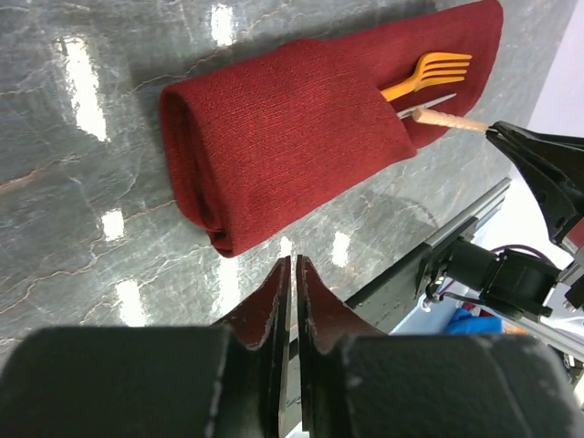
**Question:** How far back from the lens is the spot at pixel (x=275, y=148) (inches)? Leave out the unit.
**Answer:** 6.1

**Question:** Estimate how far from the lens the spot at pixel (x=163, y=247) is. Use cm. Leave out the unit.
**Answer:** 16.5

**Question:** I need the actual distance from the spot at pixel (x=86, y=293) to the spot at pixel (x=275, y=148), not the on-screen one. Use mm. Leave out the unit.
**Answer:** 99

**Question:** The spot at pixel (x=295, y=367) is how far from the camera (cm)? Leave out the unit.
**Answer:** 32.0

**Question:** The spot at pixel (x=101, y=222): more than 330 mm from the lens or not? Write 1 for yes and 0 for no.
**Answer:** 0

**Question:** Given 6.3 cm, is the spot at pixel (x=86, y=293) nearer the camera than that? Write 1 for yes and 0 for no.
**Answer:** 0

